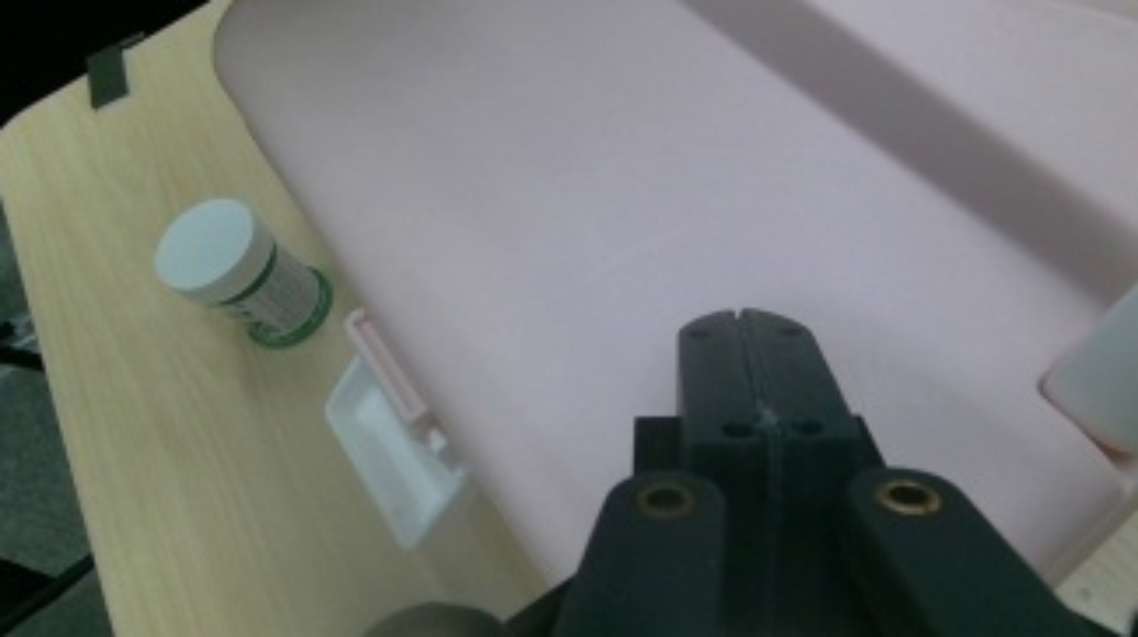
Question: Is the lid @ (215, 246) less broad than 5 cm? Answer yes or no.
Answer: Yes.

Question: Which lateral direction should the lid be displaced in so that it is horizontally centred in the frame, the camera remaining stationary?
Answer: right

